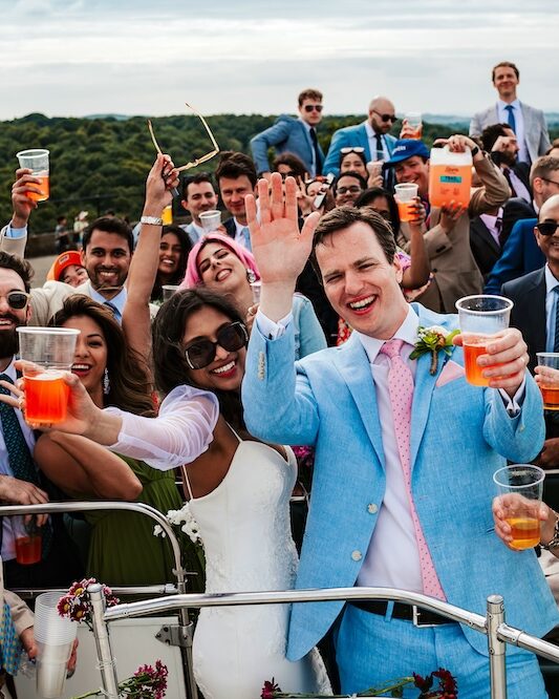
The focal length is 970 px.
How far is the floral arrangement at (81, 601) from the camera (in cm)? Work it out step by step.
Endpoints: (106, 585), (70, 621)
True size ~ 19.1 cm
Size in the image = sqrt((106 - 70)**2 + (621 - 585)**2) = 51 px
Depth = focal length * true size / size in the image = 970 * 19.1 / 51 = 363.3 cm
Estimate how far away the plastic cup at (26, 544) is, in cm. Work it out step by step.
Endpoints: (28, 516), (28, 565)
True size ~ 22.4 cm
Size in the image = 565 - 516 = 49 px
Depth = focal length * true size / size in the image = 970 * 22.4 / 49 = 443.4 cm
